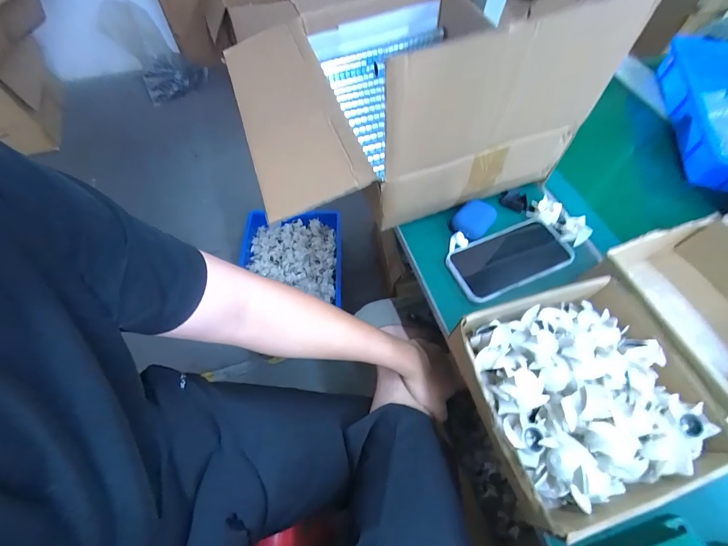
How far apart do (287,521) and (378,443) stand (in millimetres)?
181

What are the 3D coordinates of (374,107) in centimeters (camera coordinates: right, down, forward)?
(1.8, -27.6, 53.9)

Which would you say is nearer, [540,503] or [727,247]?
[540,503]

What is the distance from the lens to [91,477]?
23.7 centimetres

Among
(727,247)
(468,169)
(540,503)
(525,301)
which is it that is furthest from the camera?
(727,247)

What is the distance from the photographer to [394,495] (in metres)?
0.38

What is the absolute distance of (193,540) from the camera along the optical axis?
36.7cm

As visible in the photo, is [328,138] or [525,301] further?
[328,138]

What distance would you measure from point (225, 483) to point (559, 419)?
15.52 inches

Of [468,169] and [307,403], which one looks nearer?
[468,169]

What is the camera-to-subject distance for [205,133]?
1.62 metres

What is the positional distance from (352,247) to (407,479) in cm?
103.3

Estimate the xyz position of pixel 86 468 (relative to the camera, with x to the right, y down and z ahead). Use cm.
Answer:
(-20.0, 14.1, 23.3)

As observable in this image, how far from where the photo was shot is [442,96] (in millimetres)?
294

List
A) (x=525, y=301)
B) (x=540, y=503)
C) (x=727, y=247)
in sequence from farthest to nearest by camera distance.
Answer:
(x=727, y=247), (x=525, y=301), (x=540, y=503)

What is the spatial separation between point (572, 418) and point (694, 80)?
83.9 centimetres

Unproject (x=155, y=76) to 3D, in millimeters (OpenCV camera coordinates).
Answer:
(-1147, -1084, 1780)

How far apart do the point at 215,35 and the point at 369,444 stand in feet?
6.82

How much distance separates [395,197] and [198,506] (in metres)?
0.44

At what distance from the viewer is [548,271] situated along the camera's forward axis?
443mm

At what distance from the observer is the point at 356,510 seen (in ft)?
1.30

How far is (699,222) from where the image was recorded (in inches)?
16.88

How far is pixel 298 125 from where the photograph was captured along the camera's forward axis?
44.1 centimetres
